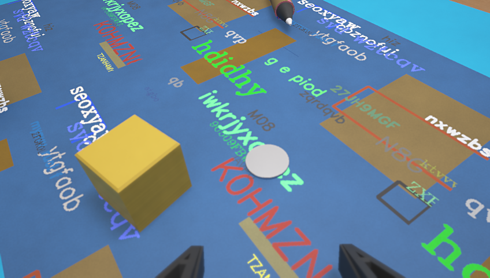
| fingertip move to the block (millimetres) | 56 to the left; 31 up; 17 forward |
| fingertip line-up move for pixel (240,23) (millimetres) | 14 to the left; 111 up |
| pixel (19,273) left-right relation to gripper | left |
| required lateral move for pixel (203,39) | left |
| the coin distance from fingertips (millimetres) | 62 |
| forward distance from the jaw tips along the gripper's axis to pixel (19,273) (millimetres) | 15 |
| forward reach from the fingertips to pixel (203,39) (millimetres) | 174 |
| pixel (240,23) approach depth from the jaw tips (millimetres) | 193 |
